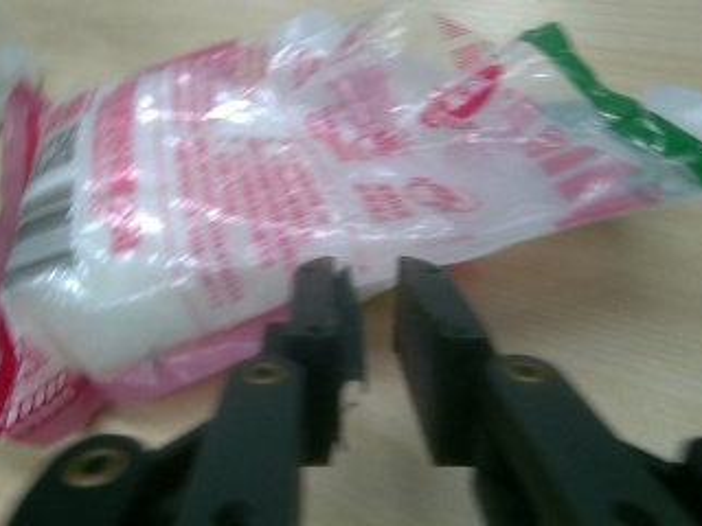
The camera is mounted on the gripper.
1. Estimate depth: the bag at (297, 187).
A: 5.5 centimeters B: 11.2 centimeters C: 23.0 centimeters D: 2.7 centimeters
B: 11.2 centimeters
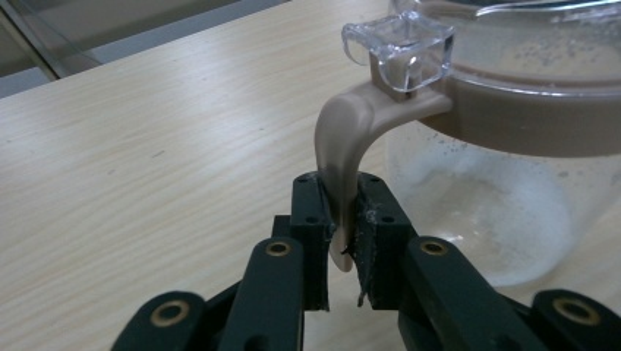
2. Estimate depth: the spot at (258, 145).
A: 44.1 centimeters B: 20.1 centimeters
B: 20.1 centimeters
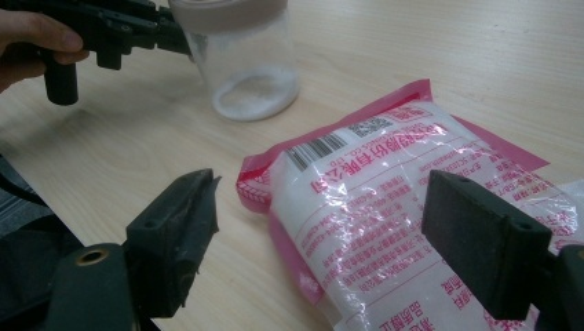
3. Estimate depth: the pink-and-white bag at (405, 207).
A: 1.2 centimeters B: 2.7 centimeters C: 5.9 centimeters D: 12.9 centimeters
D: 12.9 centimeters
